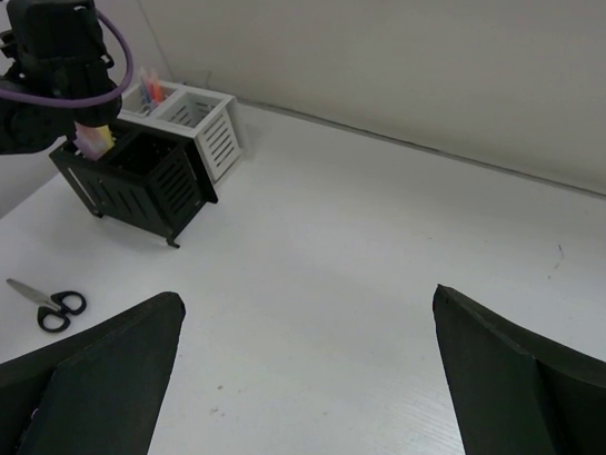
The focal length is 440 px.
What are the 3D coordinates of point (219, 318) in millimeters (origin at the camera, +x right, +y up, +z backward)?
(-109, -120, -577)

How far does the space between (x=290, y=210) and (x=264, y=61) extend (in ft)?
1.067

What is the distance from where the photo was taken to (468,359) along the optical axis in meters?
0.111

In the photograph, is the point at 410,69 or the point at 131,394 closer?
the point at 131,394

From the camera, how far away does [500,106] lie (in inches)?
24.95

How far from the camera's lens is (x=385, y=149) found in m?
0.751

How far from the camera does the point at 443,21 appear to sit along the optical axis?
0.595 metres

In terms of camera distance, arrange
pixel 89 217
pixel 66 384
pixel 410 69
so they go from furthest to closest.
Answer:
pixel 89 217 → pixel 410 69 → pixel 66 384

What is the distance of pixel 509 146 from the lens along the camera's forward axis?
672mm

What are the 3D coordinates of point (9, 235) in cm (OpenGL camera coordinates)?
(-48.3, -1.3, -73.8)

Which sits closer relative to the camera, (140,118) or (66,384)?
(66,384)

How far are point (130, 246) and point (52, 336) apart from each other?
0.537ft

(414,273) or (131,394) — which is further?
(414,273)

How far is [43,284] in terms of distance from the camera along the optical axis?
65.9 centimetres

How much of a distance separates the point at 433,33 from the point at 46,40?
1.558 ft

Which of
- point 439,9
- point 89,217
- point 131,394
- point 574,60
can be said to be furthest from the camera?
point 89,217

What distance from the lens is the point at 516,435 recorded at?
83mm

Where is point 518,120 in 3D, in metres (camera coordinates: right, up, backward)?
(0.317, 0.157, -0.633)

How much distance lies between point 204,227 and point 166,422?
29.3 cm

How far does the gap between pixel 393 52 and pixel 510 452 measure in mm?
670

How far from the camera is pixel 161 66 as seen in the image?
1000 mm

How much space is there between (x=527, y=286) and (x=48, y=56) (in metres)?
0.581

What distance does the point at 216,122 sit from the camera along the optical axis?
670mm
